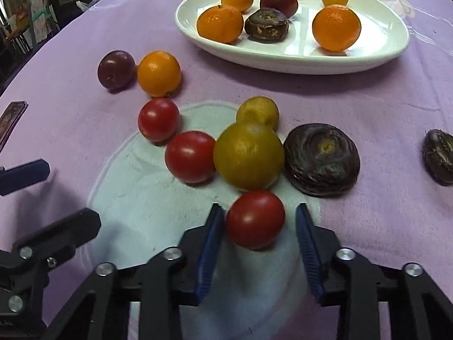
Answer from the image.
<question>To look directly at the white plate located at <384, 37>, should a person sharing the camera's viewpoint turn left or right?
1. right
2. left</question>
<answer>1</answer>
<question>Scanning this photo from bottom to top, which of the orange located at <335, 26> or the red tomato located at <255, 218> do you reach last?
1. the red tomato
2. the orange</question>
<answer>2</answer>
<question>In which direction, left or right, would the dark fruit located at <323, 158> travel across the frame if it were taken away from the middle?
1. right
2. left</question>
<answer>1</answer>
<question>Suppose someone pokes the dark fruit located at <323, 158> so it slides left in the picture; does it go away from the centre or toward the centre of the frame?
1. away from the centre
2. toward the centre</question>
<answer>2</answer>
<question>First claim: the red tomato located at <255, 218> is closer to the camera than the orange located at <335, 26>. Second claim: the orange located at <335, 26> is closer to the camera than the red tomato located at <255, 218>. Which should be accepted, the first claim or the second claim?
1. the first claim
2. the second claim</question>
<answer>1</answer>
